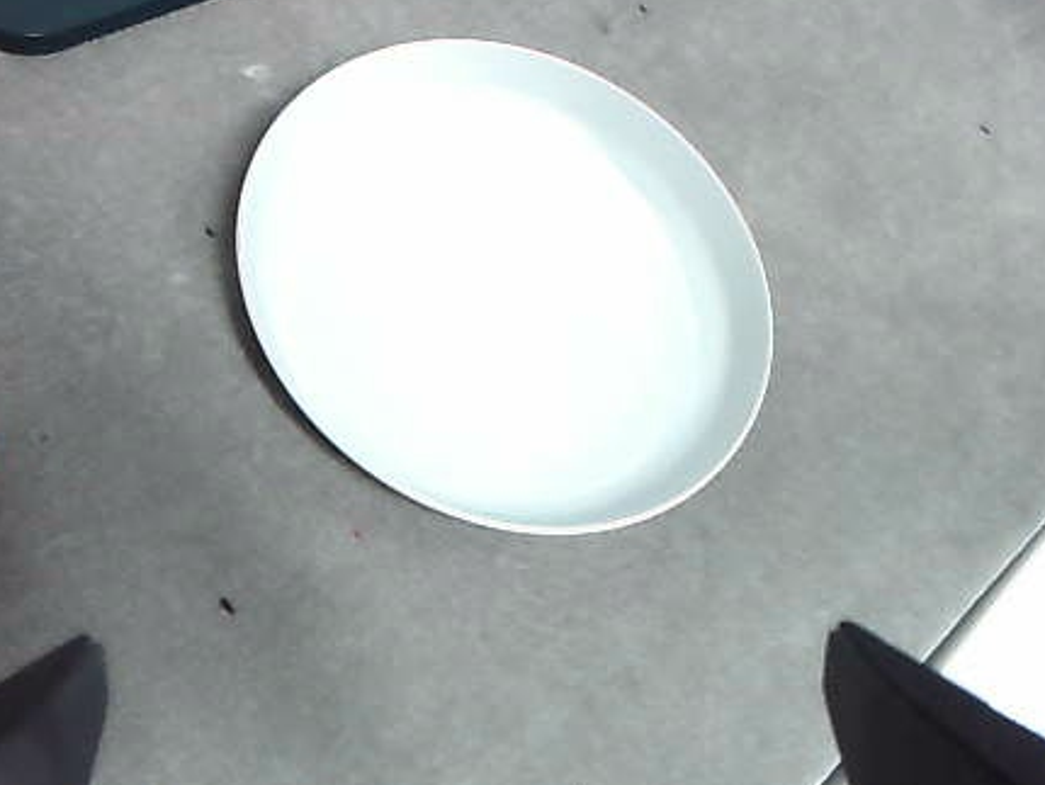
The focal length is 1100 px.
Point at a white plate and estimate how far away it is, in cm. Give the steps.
Position in the image: (501, 285)
Edge pixels: (258, 144), (749, 430)
Apparent span = sqrt((749 - 258)^2 + (430 - 144)^2) = 568 px
Actual span: about 18.8 cm
Depth = focal length * actual span / apparent span = 1100 * 18.8 / 568 = 36.4 cm
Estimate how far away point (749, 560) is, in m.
0.367
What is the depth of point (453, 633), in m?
0.327
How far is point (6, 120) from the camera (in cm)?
35.2
